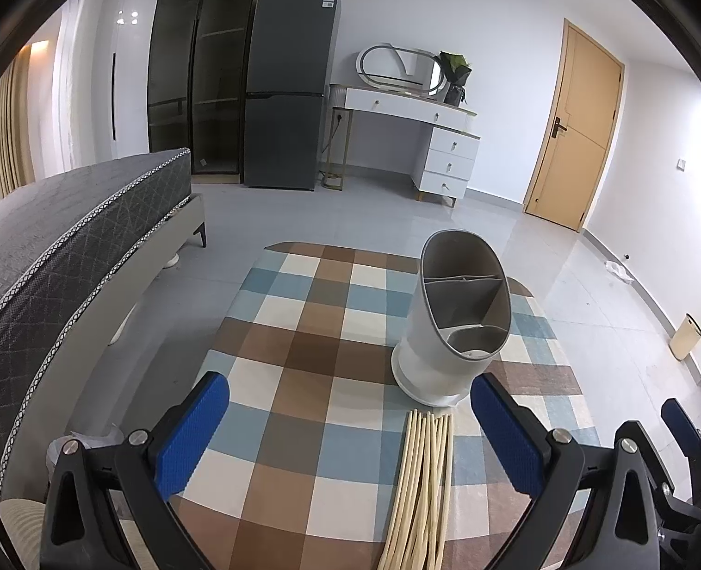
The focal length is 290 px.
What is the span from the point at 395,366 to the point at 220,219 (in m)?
1.336

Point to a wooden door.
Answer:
(572, 129)

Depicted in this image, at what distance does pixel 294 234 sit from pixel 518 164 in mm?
2104

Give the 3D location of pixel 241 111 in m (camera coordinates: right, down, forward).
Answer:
(-0.668, -1.082, 1.445)

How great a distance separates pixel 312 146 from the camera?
1595 mm

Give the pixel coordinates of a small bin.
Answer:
(685,335)

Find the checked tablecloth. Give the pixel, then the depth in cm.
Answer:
(313, 366), 34.3 cm

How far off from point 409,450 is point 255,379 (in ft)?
0.638

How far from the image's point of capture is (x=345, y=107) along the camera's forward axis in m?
1.469

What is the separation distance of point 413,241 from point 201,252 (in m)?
1.012

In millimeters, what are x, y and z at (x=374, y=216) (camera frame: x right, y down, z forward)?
(134, -386, 1589)

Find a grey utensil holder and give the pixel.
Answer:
(456, 324)

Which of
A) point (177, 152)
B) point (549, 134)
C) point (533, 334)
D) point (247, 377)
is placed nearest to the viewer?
point (247, 377)

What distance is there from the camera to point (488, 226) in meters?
1.827

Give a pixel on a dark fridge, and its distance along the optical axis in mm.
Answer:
(285,88), 1347 mm

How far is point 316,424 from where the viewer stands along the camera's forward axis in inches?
11.08

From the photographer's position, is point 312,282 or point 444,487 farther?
point 312,282

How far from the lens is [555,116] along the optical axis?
172.6 centimetres

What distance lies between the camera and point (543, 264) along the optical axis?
4.986ft

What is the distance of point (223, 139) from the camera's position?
5.297ft

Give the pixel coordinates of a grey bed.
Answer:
(63,259)

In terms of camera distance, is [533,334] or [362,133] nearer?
[533,334]

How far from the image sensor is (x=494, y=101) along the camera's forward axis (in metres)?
1.747
